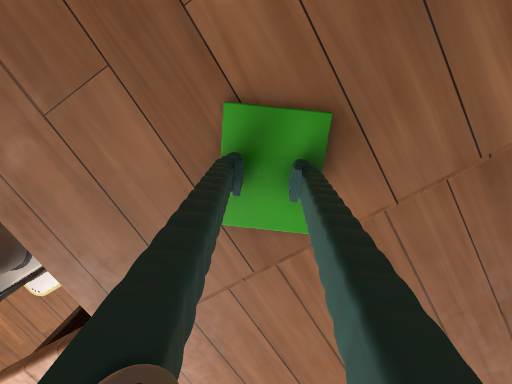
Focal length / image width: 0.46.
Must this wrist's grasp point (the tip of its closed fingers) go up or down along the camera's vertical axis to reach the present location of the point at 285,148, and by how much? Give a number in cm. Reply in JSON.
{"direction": "up", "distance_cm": 3.4}

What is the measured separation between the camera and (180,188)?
332mm

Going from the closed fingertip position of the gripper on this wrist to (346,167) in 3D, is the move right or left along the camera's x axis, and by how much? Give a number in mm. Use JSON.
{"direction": "right", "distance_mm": 103}

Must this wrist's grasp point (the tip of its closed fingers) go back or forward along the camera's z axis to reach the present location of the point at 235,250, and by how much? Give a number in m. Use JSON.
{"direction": "forward", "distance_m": 0.055}

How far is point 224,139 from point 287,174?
9.0 cm

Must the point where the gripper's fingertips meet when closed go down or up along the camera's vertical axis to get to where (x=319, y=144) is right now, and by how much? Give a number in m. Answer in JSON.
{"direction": "up", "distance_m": 0.038}

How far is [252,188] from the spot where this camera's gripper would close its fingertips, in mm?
29

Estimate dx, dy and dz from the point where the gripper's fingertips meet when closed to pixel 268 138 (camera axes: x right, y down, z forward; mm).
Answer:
(2, -46, -1)

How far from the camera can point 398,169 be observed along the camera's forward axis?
314 millimetres

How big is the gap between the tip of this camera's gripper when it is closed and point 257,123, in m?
0.06

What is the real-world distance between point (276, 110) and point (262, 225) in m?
0.15

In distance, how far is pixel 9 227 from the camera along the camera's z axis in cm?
36.0

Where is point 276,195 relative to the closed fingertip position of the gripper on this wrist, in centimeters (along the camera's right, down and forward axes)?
(1.4, 2.4, 2.0)

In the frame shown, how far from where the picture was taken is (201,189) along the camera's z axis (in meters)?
0.18

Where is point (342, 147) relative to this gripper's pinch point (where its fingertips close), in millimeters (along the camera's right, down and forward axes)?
(95, -36, 6)

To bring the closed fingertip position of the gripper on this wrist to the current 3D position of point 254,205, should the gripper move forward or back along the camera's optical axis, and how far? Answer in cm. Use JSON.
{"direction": "forward", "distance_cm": 2.5}

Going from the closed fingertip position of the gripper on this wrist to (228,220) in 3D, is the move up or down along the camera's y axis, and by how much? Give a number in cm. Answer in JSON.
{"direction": "down", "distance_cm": 5.8}

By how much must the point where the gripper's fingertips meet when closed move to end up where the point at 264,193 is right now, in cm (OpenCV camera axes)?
(-0.2, 2.1, 2.0)

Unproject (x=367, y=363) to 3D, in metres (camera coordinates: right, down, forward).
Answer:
(0.031, 0.048, 0.069)

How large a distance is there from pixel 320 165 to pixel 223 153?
0.12m
